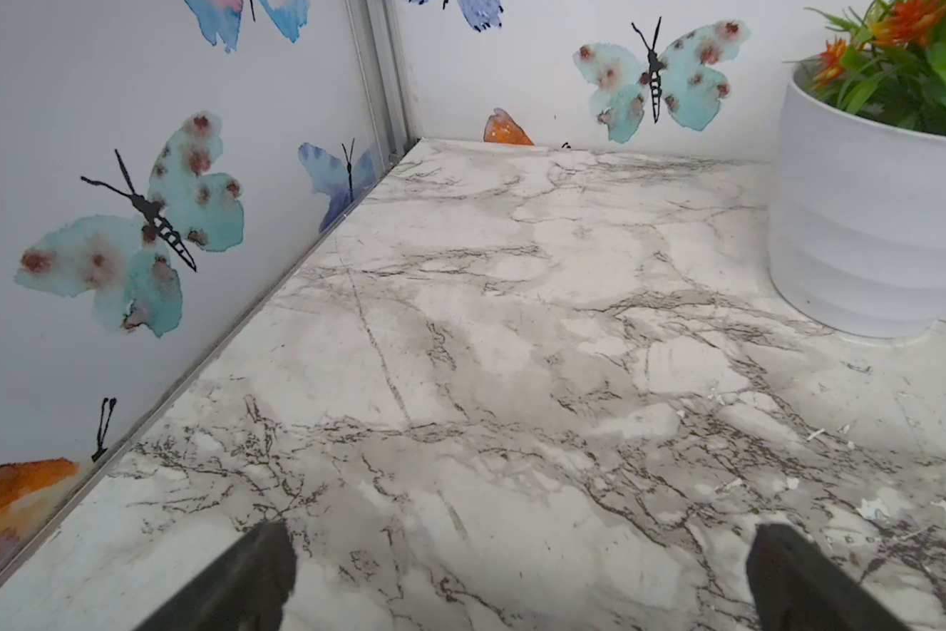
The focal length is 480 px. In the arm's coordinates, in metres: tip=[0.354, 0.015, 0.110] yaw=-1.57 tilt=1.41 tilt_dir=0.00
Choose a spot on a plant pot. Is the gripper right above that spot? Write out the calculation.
Plant pot: at (900, 213)
Where the gripper would land: below the picture
Offset right in the picture ~ 0.171 m
Offset up in the picture ~ 0.139 m
Picture right, in the arm's axes = (cos(yaw), sin(yaw)) = (cos(-1.57), sin(-1.57)) = (0.001, -1.000)
Picture up, in the arm's axes = (-sin(yaw), cos(yaw)) = (1.000, 0.001)
Move = offset right * picture right + offset up * picture up = 0.171 * (0.001, -1.000) + 0.139 * (1.000, 0.001) = (0.139, -0.171) m
Goal = tip + move = (0.354, 0.015) + (0.139, -0.171) = (0.493, -0.156) m
Distance to move = sqrt(0.139**2 + (-0.171)**2) = 0.220 m
Lined up (within 0.02 m)? 0.220 >= 0.02, so no
